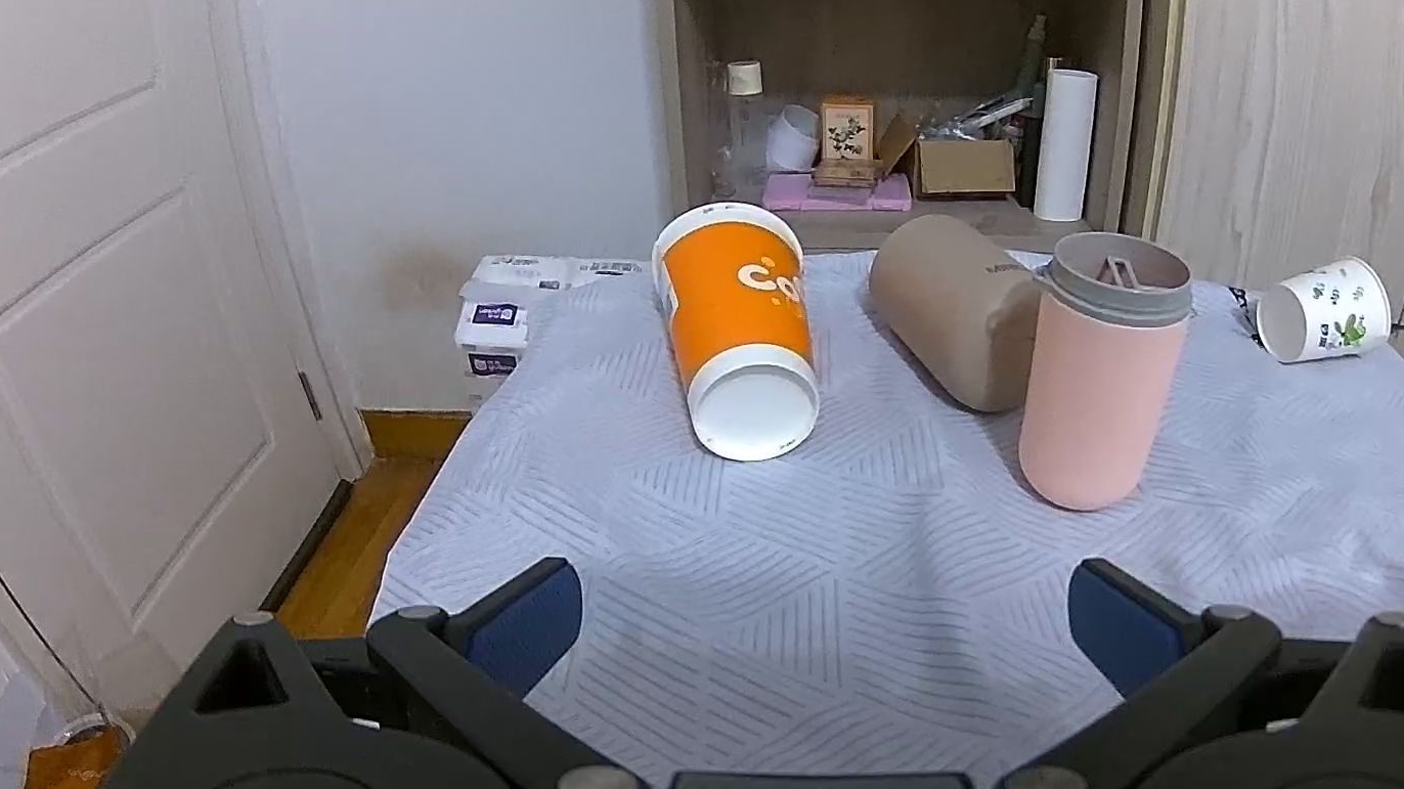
How wide is the orange paper cup @ [739, 330] from the gripper's point of view?
(a) 0.069 m
(b) 0.145 m
a
Roughly how far is the white tablecloth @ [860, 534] from the small white floral paper cup @ [1325, 309] in the actual scene?
(a) 0.180 m
(b) 0.336 m
b
Which one is farther, camera-wise: the upright pink cup @ [1100, 381] or the orange paper cup @ [739, 330]?
(a) the upright pink cup
(b) the orange paper cup
b
Any idea how far the tan cup @ [947, 324] is from the orange paper cup @ [739, 330]?
(a) 0.049 m
(b) 0.210 m
(c) 0.101 m
(d) 0.434 m
c
